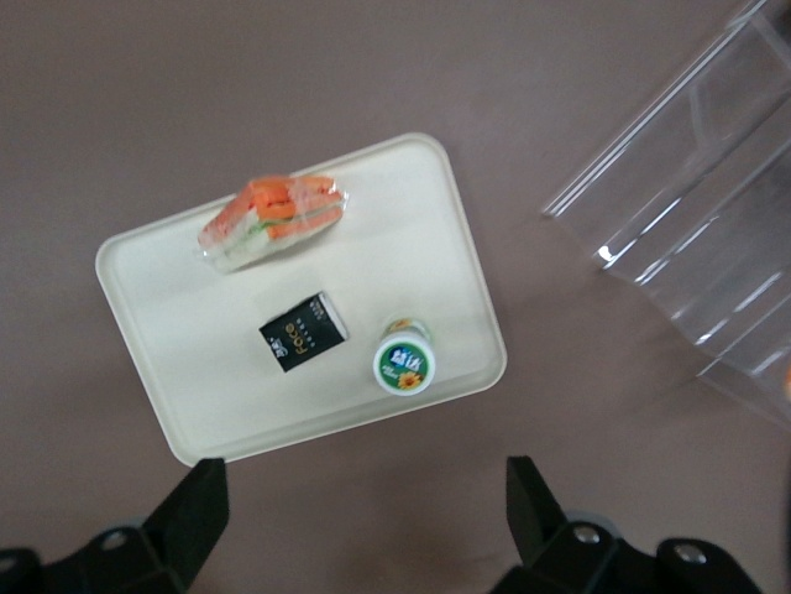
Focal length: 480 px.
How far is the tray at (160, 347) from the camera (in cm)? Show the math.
Actual size ≈ 38.7 cm
Edge pixels: (135, 365), (476, 251)
Apparent size = √((476 − 135)² + (365 − 251)²) = 360 px
Distance from the camera = focal length × actual size ÷ apparent size = 480 × 38.7 ÷ 360 = 51.6 cm
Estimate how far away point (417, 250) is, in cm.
48.1
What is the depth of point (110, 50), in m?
0.465
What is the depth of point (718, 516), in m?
0.512
